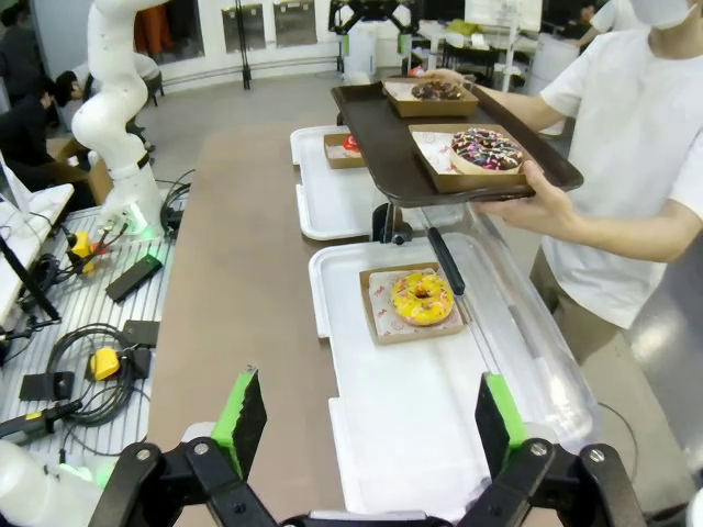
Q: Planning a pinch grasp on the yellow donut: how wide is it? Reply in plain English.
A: 9.3 cm wide.
